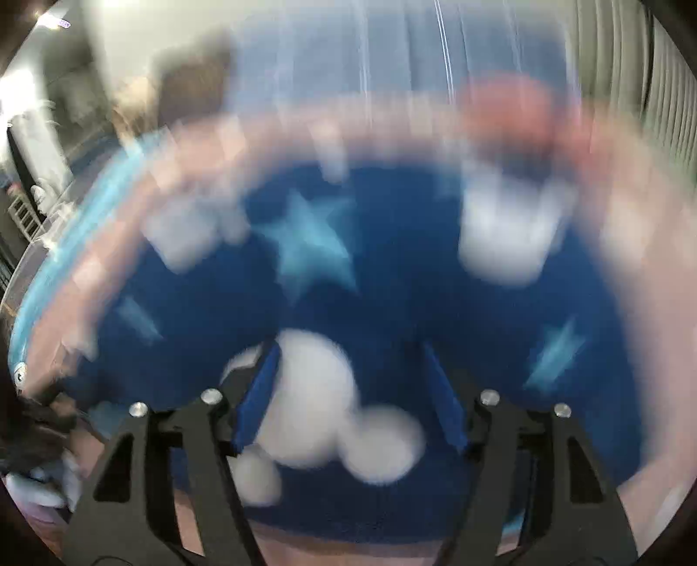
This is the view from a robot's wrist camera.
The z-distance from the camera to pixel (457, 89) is 71.5 cm.
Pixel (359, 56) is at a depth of 72.7 cm.
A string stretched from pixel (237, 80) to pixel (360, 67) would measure 50.5 cm.
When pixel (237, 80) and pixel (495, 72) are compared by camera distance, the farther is pixel (237, 80).
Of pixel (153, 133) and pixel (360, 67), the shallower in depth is pixel (360, 67).
